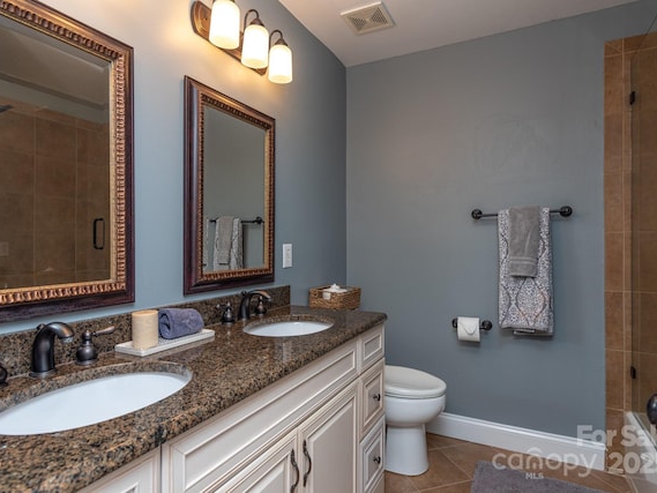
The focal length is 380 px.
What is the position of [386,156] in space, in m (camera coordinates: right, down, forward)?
(0.40, -0.63, 2.62)

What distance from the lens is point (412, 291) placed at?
255cm

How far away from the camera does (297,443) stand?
1115mm

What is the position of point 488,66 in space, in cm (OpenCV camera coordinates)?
(99, -111, 234)

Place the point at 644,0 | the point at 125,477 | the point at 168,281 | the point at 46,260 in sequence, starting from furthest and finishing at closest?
the point at 644,0, the point at 168,281, the point at 46,260, the point at 125,477

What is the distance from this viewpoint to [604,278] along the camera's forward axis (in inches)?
81.9

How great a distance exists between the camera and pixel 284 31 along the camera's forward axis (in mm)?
2003

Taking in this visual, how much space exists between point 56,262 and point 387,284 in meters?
1.98

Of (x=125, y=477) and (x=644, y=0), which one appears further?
(x=644, y=0)

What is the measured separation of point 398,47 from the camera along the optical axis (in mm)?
2465

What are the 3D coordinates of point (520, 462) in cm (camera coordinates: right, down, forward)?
(108, 121, 213)

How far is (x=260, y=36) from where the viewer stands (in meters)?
1.59

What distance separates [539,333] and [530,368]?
24 cm

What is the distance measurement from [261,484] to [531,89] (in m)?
2.41

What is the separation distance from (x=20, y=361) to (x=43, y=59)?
0.79m

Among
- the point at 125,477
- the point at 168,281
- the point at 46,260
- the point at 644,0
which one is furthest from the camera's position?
the point at 644,0

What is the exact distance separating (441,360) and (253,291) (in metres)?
1.41

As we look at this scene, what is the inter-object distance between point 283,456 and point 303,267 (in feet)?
4.08

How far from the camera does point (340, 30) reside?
2.25m

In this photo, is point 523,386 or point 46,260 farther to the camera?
point 523,386

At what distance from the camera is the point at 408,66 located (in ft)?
8.37

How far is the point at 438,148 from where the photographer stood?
8.10 ft
